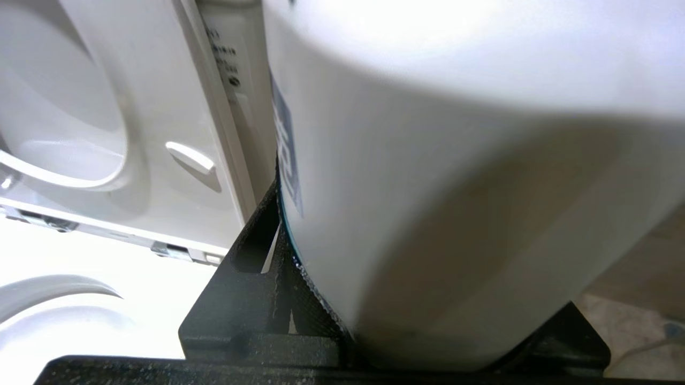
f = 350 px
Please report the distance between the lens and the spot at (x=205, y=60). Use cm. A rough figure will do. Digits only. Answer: 25
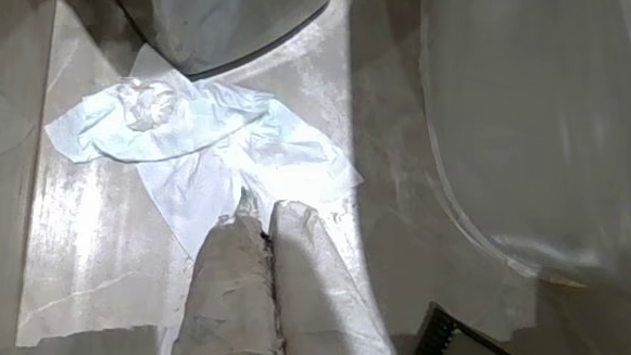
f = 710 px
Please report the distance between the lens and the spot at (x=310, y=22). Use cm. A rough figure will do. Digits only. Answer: 64
